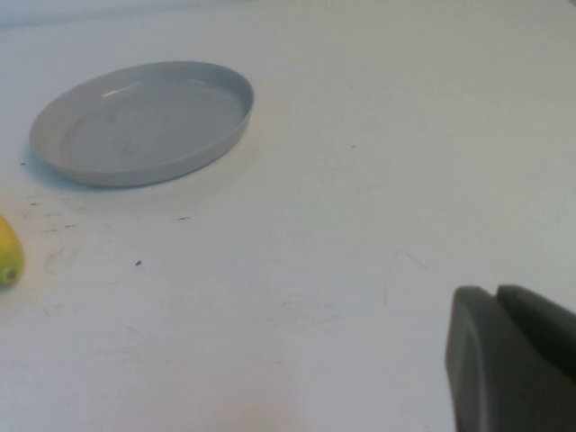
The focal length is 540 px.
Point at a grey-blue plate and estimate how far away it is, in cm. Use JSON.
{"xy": [145, 121], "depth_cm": 45.8}
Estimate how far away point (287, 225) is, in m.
0.354
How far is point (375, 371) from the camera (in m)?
0.269
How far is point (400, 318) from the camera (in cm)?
29.3
